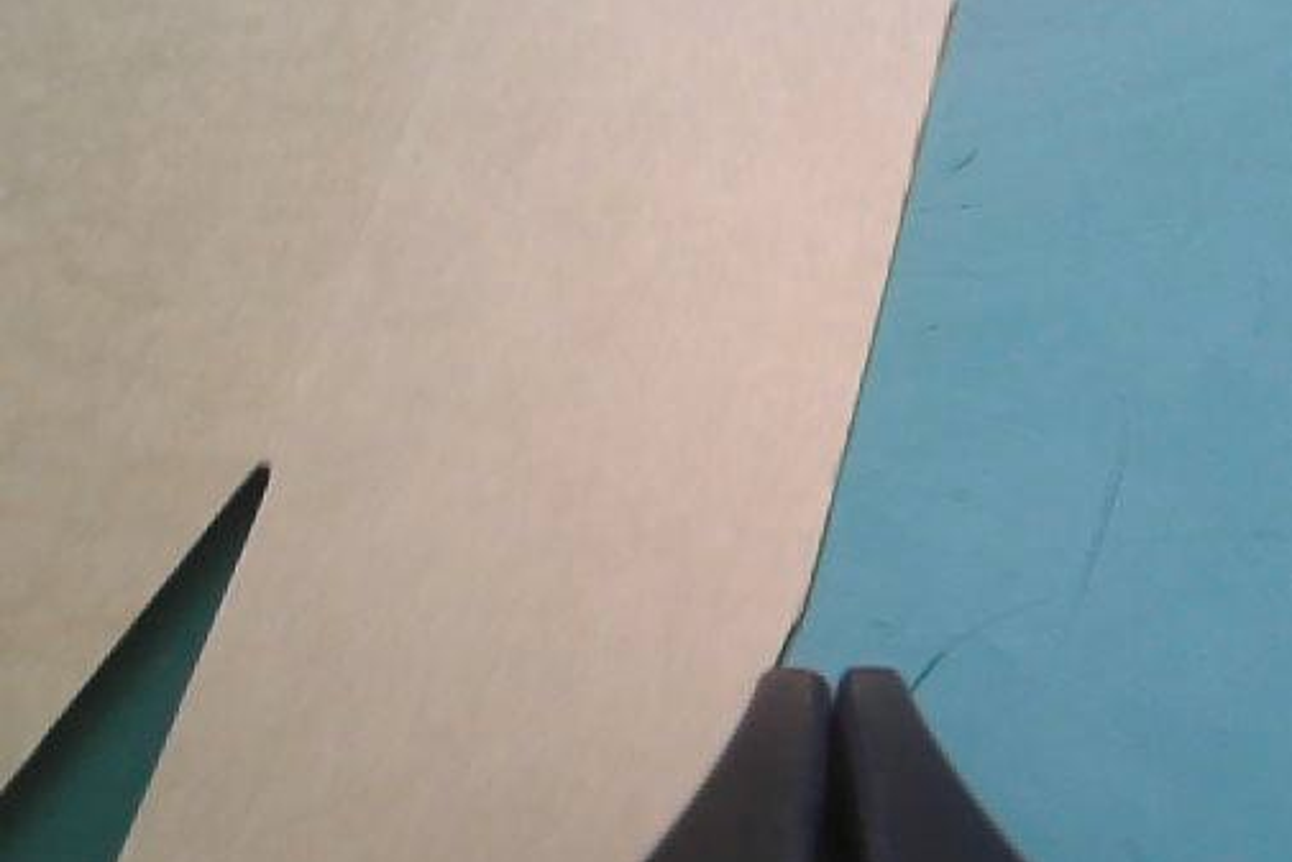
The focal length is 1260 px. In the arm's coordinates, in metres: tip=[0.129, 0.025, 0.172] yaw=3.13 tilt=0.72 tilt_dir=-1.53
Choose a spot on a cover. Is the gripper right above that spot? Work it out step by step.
Cover: at (482, 666)
Where the gripper would land: (842, 818)
Error right in the picture ≈ -0.061 m
Error up in the picture ≈ 0.024 m
Picture right, in the arm's axes = (cos(yaw), sin(yaw)) = (cos(3.13), sin(3.13)) = (-1.000, 0.012)
Picture up, in the arm's axes = (-sin(yaw), cos(yaw)) = (-0.012, -1.000)
Move = error right * picture right + error up * picture up = -0.061 * (-1.000, 0.012) + 0.024 * (-0.012, -1.000) = (0.061, -0.025) m
New position = tip + move = (0.129, 0.025) + (0.061, -0.025) = (0.190, 0.000) m
Length of the move = sqrt(0.061^2 + (-0.025)^2) = 0.066 m
Lined up (within 0.02 m)? 0.066 >= 0.02, so no
